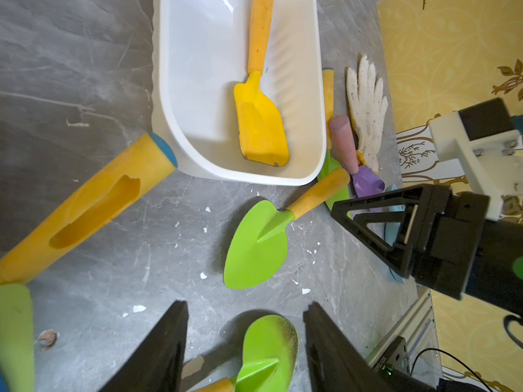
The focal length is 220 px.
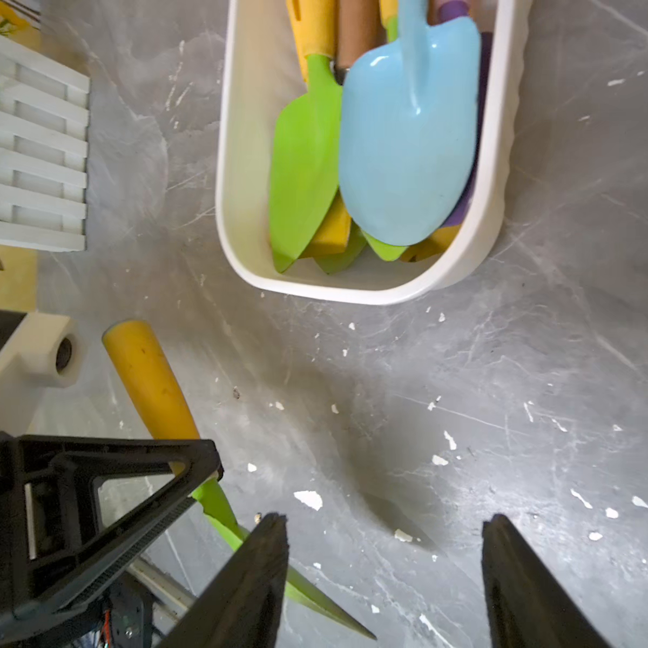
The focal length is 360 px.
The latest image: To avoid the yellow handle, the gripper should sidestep right.
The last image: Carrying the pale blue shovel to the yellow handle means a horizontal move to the left in the frame.
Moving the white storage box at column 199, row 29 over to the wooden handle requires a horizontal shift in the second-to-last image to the right.
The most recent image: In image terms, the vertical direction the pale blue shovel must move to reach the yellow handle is down.
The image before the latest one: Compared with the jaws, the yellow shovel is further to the right in the image.
